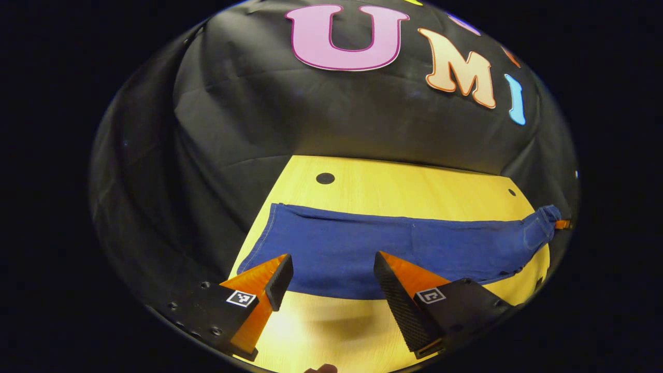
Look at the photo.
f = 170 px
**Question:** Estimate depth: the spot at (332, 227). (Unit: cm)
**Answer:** That's 32.1 cm.

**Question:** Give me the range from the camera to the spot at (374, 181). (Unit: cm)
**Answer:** 45.5 cm from the camera.

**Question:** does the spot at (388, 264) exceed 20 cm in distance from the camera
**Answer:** no

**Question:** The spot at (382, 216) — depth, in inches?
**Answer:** Somewhere near 13.6 in.

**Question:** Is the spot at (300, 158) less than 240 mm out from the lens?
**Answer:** no

